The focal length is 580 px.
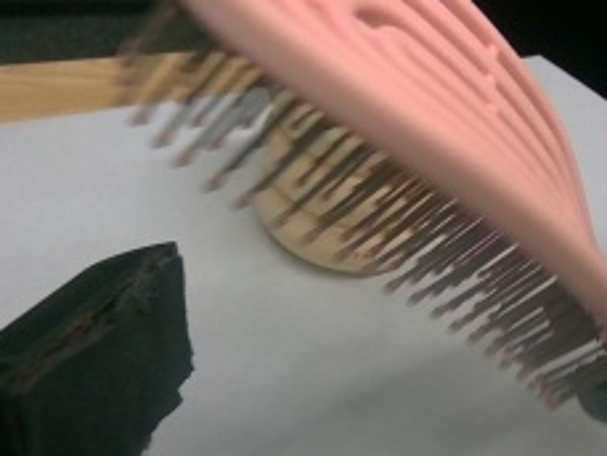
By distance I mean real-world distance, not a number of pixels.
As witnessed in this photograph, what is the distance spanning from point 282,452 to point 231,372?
0.141 ft

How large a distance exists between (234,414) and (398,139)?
191 millimetres

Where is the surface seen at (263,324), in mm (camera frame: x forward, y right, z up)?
(279, -18, -46)

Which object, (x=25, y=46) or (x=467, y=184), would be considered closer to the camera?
(x=467, y=184)

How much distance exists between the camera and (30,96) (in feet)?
1.374

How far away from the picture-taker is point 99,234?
1.011ft

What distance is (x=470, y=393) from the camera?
26.4cm

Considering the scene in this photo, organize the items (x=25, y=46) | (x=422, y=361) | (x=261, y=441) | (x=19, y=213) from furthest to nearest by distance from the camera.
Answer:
(x=25, y=46) → (x=19, y=213) → (x=422, y=361) → (x=261, y=441)

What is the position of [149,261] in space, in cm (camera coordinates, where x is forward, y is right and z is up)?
(8.7, -2.1, -0.5)

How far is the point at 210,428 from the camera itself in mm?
238

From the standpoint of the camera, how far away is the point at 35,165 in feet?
1.115

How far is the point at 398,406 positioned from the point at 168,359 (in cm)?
18.9

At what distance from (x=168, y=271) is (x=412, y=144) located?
40 mm

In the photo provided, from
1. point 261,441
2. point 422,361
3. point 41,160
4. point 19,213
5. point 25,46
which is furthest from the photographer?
point 25,46

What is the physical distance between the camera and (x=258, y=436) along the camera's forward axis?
0.237 meters

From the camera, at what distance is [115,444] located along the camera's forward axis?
77 millimetres

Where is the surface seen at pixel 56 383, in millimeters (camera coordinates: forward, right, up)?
(66, -26, -17)

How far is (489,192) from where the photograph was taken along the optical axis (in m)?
0.084

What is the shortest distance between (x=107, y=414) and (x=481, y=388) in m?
0.228

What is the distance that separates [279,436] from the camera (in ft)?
0.782

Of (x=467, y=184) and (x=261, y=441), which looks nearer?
(x=467, y=184)

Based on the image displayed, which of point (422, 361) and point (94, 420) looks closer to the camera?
point (94, 420)

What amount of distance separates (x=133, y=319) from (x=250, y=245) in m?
0.238
